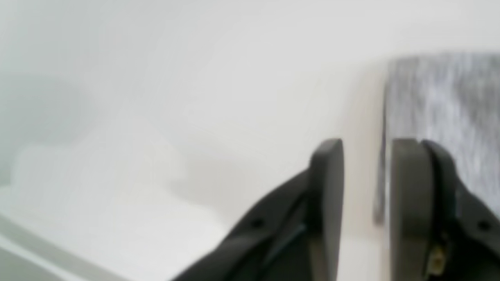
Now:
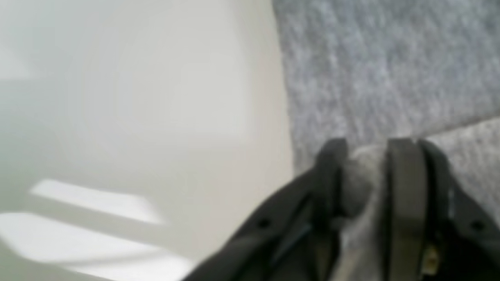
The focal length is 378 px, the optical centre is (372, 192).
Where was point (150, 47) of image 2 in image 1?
[263, 177]
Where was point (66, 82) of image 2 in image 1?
[180, 191]
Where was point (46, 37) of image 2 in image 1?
[171, 152]
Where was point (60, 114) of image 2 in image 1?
[167, 216]
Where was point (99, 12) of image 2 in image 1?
[224, 142]
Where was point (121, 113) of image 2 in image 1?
[224, 225]
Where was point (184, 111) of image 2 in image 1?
hidden
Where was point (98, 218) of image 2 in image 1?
out of view
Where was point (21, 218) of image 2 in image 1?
out of view
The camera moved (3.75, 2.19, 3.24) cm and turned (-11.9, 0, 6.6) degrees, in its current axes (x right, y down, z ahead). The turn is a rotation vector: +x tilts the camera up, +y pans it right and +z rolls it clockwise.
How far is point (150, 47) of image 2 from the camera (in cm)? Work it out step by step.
Match in image 1: (263, 177)
Lens distortion: small
Without the rotation = (263, 177) rotated by (11.9, 0, -6.6) degrees = (254, 110)
Parallax in x = 254 - 150 = 104 px
Pixels from centre = 254 - 372 = -118 px
Depth = (focal length · move right - pixels from centre · move ahead) / parallax = (378 · 3.75 - (-118) · 3.24) / 104 = (1417.5 - (-382.32)) / 104 = 1799.82 / 104 = 17.3 cm
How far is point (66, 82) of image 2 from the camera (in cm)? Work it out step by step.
Match in image 1: (180, 191)
Lens distortion: small
Without the rotation = (180, 191) rotated by (11.9, 0, -6.6) degrees = (173, 134)
Parallax in x = 173 - 66 = 107 px
Pixels from centre = 173 - 372 = -199 px
Depth = (focal length · move right - pixels from centre · move ahead) / parallax = (378 · 3.75 - (-199) · 3.24) / 107 = (1417.5 - (-644.76)) / 107 = 2062.26 / 107 = 19.3 cm
